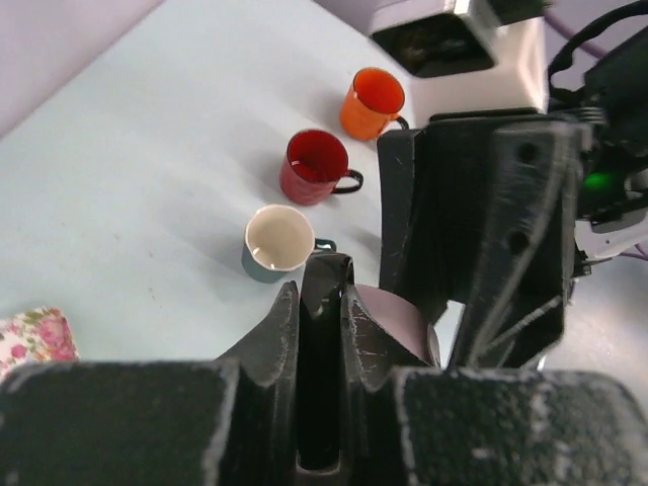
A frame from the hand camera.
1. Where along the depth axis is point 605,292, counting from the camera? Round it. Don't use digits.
seventy-five centimetres
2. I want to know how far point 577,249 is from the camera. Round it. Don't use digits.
fifty-six centimetres
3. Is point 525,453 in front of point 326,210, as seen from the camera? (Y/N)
Y
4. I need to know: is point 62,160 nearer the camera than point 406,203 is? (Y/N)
N
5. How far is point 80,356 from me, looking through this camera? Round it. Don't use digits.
forty-seven centimetres
